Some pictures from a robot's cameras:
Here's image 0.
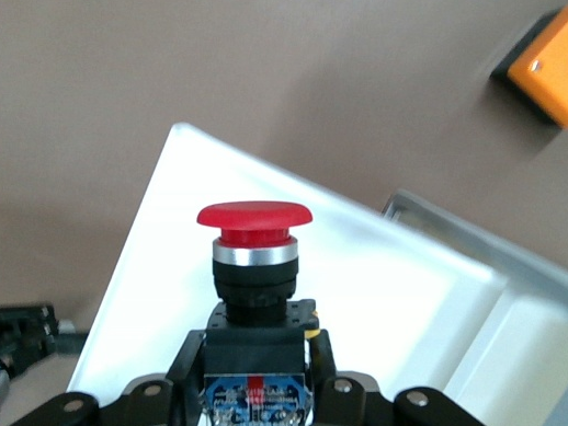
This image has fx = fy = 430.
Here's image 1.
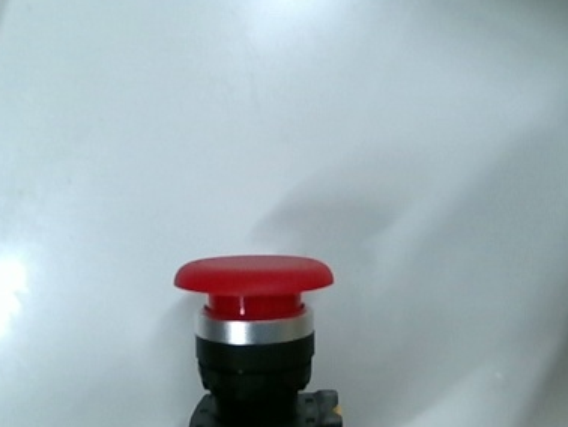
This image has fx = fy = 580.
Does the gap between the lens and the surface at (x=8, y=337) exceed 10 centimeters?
Yes.
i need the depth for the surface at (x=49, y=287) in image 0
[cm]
44.6
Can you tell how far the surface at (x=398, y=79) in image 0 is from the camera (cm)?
39.3
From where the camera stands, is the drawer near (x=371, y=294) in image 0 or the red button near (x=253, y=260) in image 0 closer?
red button
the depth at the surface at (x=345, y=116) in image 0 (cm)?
40.2
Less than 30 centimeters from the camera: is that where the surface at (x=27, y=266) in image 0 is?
No.
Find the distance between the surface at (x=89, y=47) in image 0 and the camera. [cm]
38.8
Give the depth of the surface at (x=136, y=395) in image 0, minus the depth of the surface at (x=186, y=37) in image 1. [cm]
-6.8
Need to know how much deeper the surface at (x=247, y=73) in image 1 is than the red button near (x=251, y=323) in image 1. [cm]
4.6
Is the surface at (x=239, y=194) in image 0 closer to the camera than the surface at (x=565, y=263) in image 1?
No.
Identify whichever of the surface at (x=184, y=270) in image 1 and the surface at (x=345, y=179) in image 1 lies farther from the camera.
surface at (x=345, y=179) in image 1
